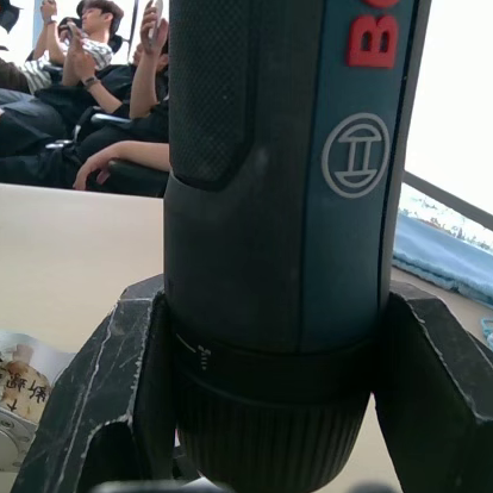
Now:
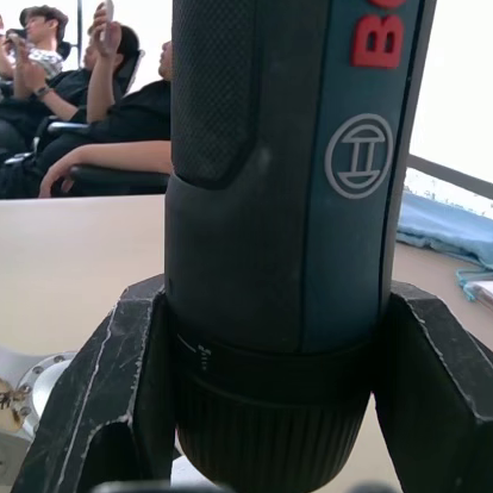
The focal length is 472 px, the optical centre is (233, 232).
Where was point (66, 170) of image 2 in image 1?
[103, 163]
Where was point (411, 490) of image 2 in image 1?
on the gripper
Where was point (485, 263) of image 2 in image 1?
out of view
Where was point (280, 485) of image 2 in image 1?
on the gripper
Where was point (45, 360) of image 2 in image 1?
hidden
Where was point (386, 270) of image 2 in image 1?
on the gripper
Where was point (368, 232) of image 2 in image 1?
on the gripper
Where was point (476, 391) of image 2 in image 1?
on the gripper
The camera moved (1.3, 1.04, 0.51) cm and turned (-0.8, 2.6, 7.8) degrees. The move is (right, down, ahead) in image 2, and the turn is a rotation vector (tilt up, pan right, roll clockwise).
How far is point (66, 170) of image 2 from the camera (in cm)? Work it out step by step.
Match in image 1: (103, 163)
Lens distortion: small
Corrected for the turn = (103, 163) rotated by (0.8, -2.6, -7.8) degrees = (71, 175)
Disparity in x = 71 - 66 = 5 px, too small to triangulate
Depth by eye ~ 117.6 cm
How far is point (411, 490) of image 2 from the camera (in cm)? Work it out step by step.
Match in image 1: it moves with the camera, so can't triangulate
Depth by eye ~ 7.2 cm
